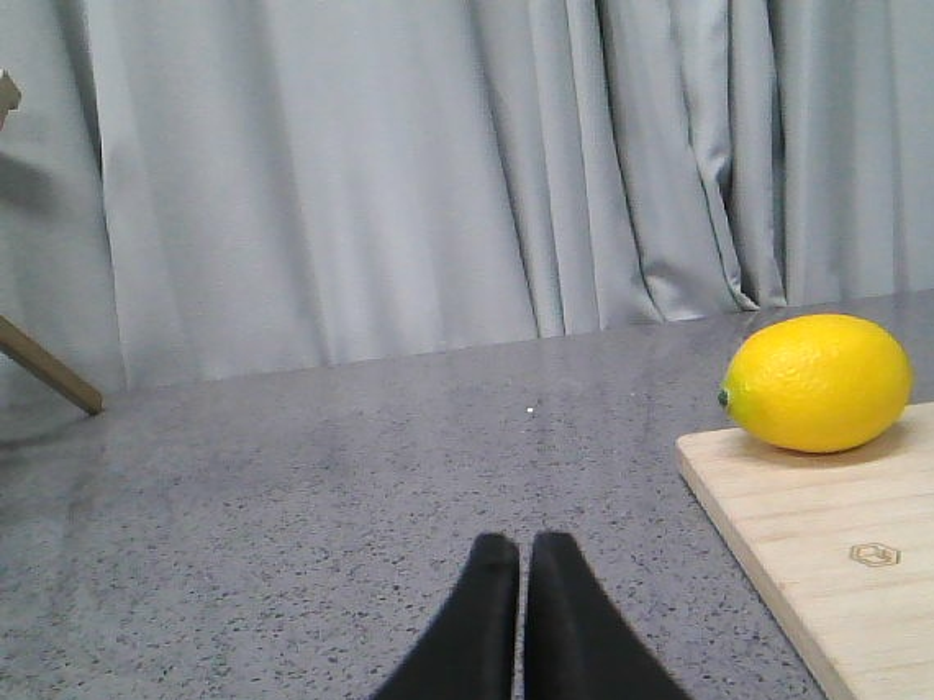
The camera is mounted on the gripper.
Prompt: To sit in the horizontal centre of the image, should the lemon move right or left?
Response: left

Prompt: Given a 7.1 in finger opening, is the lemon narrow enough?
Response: yes

